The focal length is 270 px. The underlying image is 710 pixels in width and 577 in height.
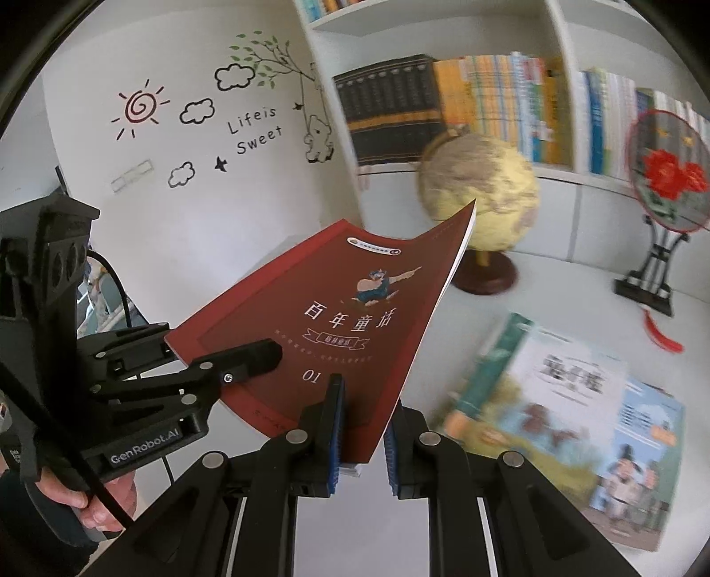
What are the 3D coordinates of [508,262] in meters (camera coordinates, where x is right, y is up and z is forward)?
(0.282, 0.097, 0.454)

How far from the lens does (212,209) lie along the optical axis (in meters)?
1.329

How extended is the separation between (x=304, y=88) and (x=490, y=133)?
6.383 ft

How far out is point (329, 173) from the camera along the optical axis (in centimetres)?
206.8

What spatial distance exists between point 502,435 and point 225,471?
0.895 feet

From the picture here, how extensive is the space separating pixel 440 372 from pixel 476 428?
0.108 meters

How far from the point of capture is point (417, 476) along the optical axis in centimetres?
6.6

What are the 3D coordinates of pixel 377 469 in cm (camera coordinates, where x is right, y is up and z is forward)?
(2.1, -17.7, 27.6)

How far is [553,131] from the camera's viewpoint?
0.325 meters

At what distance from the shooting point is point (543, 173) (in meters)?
0.365

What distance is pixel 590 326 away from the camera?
1.052ft

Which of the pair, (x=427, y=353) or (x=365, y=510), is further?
(x=427, y=353)

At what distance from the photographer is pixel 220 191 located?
1.338 metres

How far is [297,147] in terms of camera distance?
1719 mm

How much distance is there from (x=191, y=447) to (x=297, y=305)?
1.183 ft

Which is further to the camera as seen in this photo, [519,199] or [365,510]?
[519,199]

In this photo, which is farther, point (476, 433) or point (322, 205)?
point (322, 205)

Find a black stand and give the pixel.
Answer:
(654, 268)

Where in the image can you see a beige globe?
(479, 195)
